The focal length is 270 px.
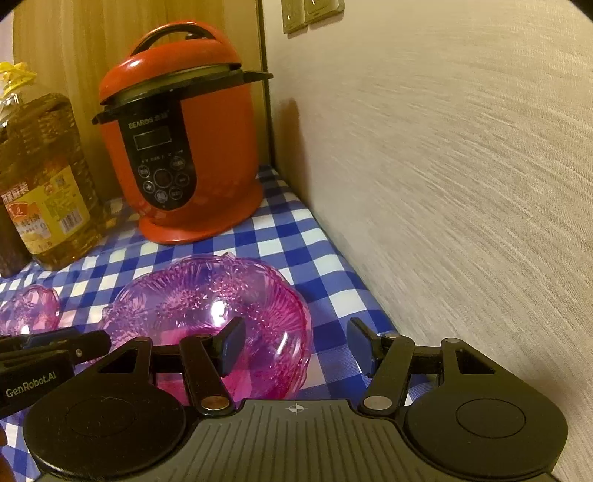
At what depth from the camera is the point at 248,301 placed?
0.676ft

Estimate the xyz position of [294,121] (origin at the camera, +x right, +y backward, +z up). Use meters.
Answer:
(0.001, -0.378, 0.199)

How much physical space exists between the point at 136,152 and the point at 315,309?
25.2 centimetres

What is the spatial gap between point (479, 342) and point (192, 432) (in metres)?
0.16

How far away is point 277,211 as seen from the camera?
39.1 cm

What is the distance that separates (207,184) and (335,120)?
0.531ft

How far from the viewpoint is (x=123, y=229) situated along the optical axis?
40.2 centimetres

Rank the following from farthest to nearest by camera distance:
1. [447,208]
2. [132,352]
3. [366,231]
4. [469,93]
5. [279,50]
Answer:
[279,50], [366,231], [447,208], [469,93], [132,352]

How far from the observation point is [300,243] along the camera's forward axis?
33.1 cm

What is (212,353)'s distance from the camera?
3.51 inches

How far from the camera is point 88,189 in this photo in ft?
1.13

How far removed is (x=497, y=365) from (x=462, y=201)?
0.10 m

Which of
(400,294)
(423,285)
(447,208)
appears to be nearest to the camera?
(447,208)

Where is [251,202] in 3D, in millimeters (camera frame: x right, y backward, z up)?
(-59, -386, 75)

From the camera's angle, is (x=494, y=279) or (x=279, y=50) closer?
(x=494, y=279)

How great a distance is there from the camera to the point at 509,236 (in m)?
0.11

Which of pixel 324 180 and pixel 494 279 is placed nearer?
pixel 494 279

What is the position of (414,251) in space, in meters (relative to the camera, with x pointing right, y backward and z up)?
(0.089, -0.191, 0.004)

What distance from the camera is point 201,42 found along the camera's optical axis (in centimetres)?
23.5

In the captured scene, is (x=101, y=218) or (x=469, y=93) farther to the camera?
(x=101, y=218)

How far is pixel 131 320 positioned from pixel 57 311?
20.1cm

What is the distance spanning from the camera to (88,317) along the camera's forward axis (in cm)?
25.8

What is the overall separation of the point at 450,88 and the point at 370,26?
93 millimetres
